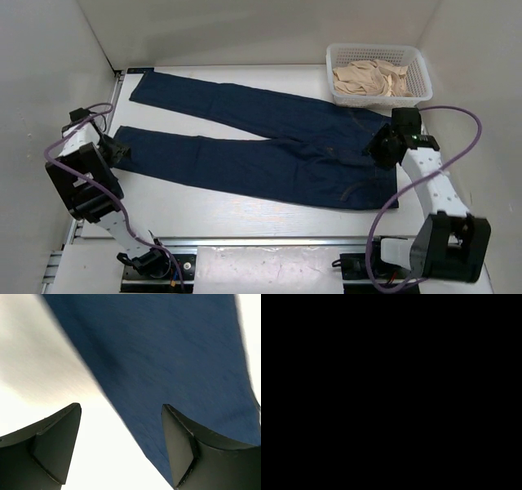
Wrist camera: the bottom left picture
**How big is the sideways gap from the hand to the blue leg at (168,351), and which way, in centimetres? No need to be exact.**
5 centimetres to the right

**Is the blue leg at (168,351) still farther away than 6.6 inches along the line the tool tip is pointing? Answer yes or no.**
no

